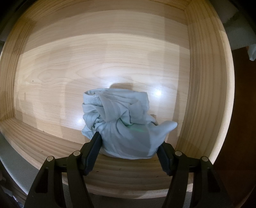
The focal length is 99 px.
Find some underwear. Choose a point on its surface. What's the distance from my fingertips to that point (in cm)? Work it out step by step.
Where the fingertips would meet: pixel (130, 136), depth ≈ 12.9 cm
Underwear: pixel (121, 118), depth ≈ 11.1 cm
Forward = object depth − fingertip depth = 11.1 − 12.9 = -1.8 cm
Right of the fingertips ≈ -1.1 cm
Down from the fingertips ≈ -2.6 cm
Total distance = √(forward² + right² + down²) = √((-1.8)² + (-1.1)² + (-2.6)²) = 3.3 cm
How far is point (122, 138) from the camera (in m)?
0.101
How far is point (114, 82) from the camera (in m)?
0.147
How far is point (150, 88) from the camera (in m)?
0.151
